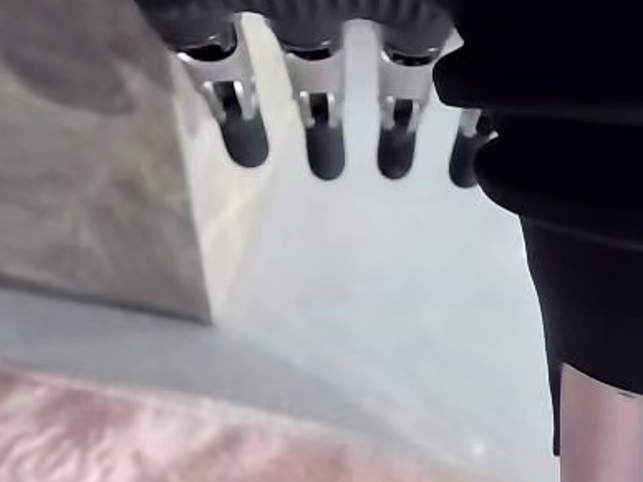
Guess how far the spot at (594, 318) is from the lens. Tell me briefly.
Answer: 7.5 centimetres or so.
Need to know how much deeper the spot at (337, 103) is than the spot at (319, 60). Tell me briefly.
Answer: Just about 3.5 centimetres.
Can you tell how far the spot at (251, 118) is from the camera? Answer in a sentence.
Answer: That's 16.4 centimetres.
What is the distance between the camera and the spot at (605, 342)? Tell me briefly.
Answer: Around 7.5 centimetres.
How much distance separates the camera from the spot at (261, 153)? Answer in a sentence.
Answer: It's roughly 19.7 centimetres from the lens.
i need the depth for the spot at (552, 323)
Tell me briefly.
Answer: 8.5 centimetres from the camera.
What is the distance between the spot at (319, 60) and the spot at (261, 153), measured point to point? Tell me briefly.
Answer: Straight line: 4.4 centimetres.
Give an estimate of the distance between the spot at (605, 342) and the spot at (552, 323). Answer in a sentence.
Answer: The distance is about 1.1 centimetres.
